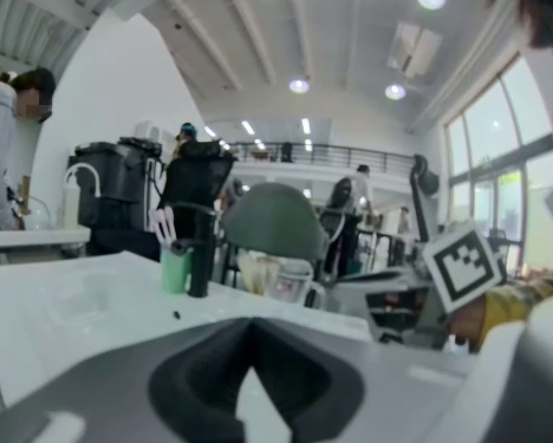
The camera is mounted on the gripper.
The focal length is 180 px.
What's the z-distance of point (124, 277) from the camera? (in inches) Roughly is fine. Maybe 12 inches.
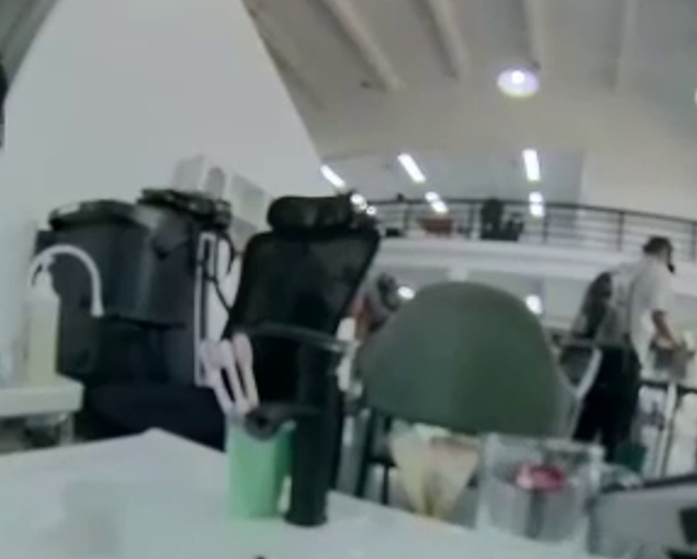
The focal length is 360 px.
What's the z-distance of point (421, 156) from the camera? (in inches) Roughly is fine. Maybe 272 inches.
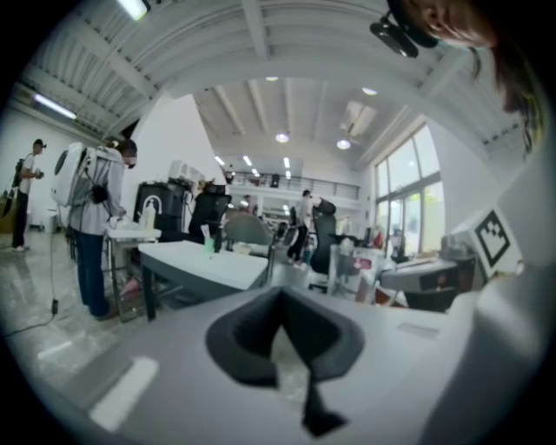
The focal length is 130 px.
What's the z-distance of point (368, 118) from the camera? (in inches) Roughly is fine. Maybe 138 inches.
